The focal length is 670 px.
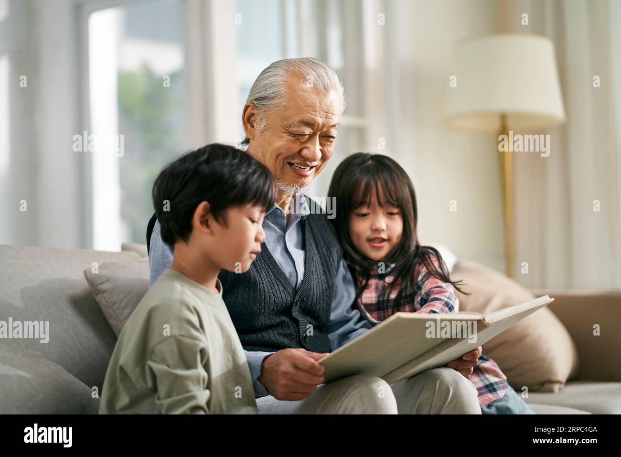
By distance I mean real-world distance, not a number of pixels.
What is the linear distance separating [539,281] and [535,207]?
1.27 ft

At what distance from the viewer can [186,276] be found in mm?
1042

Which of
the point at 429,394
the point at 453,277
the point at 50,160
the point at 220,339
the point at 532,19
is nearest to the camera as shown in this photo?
the point at 220,339

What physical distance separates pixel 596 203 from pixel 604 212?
55mm

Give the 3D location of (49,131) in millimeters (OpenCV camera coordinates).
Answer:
(-1080, -403, 2789)

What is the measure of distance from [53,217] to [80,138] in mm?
362

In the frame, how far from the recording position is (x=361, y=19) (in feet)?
11.1

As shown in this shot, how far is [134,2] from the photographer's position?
3.03 m

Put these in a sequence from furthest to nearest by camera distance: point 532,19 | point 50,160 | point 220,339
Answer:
point 532,19, point 50,160, point 220,339

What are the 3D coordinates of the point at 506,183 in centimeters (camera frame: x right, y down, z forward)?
(98, -22, 337)

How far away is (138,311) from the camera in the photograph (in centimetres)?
100

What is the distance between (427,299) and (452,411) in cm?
33

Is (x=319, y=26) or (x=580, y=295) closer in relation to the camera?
(x=580, y=295)

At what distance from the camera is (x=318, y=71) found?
56.6 inches

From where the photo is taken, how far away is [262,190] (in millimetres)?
1068

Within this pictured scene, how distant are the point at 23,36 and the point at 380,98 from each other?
5.62ft

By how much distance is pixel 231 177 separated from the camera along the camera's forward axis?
41.0 inches

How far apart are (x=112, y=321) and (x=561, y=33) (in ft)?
9.42

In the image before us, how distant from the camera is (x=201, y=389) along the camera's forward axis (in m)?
0.97

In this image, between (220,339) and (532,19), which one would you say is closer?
(220,339)

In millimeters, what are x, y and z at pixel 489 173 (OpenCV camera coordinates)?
(996, -307, 3750)

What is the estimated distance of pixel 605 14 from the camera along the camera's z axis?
3.25 m

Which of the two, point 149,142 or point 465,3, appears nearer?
point 149,142
